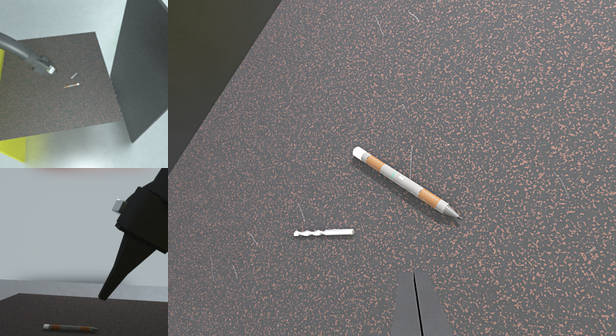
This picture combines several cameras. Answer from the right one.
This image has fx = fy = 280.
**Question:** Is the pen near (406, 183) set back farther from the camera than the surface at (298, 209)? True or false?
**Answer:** False.

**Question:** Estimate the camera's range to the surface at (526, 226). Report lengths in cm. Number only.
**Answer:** 19.1

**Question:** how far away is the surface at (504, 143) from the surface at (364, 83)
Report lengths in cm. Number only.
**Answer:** 14.1

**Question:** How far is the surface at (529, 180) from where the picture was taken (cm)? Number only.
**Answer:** 19.6

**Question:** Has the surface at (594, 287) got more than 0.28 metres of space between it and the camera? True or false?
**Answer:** False.

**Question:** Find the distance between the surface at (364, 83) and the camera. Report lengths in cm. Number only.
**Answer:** 27.2

